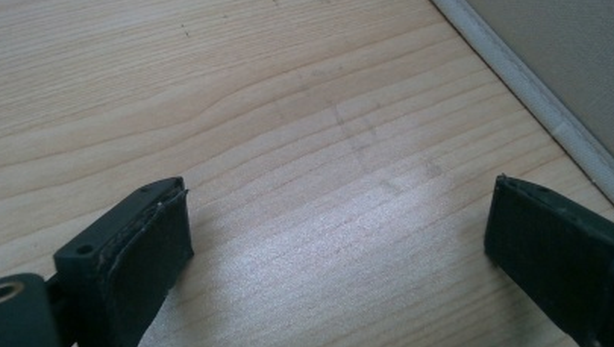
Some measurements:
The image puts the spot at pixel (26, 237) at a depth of 10.0 cm.
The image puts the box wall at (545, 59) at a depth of 11.3 cm.
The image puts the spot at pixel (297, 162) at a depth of 11.3 cm.
